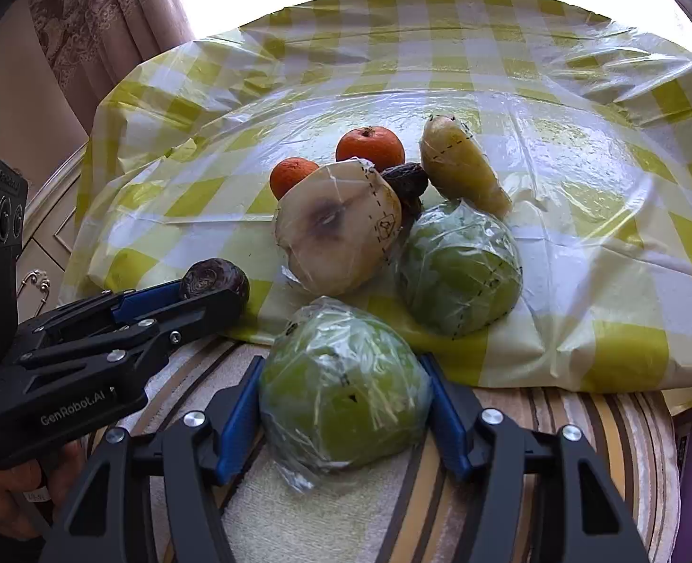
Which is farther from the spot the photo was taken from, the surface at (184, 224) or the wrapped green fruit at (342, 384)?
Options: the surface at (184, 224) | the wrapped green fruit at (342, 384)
the surface at (184, 224)
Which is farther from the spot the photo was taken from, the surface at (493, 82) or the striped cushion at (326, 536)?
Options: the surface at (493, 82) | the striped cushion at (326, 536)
the surface at (493, 82)
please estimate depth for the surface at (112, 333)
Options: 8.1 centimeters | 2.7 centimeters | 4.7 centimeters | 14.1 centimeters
8.1 centimeters
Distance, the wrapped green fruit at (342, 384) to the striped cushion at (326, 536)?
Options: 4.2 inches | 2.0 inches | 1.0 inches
2.0 inches
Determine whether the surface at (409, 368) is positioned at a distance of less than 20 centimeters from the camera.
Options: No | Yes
Yes
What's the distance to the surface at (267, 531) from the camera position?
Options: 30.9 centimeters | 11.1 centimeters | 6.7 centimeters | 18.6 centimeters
6.7 centimeters
